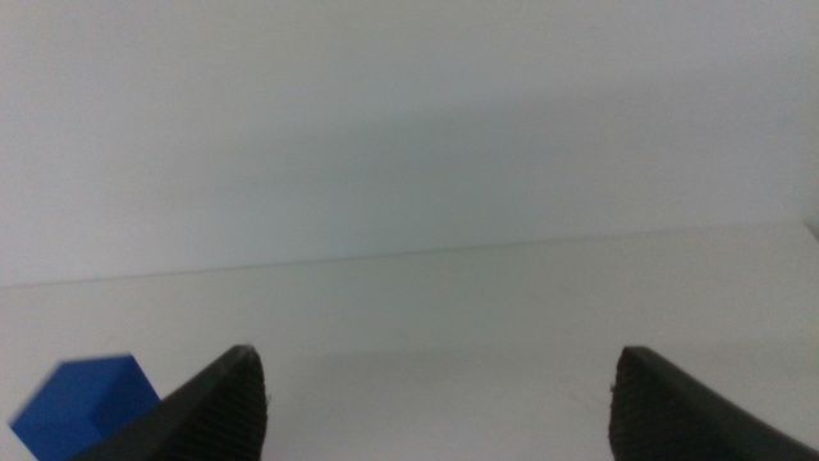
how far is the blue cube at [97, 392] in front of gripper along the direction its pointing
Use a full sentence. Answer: Measured along the approach axis, the fingertips are short of the blue cube at [97, 392] by 7.2 inches.
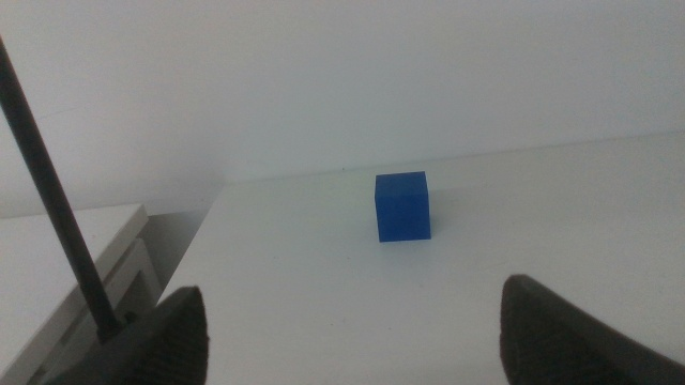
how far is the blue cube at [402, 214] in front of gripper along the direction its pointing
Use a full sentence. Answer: Measured along the approach axis, the fingertips are short of the blue cube at [402, 214] by 12.6 inches.
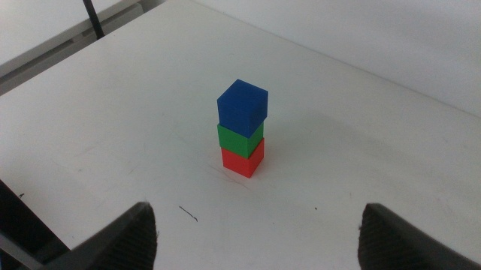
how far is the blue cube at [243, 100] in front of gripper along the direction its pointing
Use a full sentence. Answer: Measured along the approach axis, the fingertips are short of the blue cube at [243, 100] by 13.4 inches.
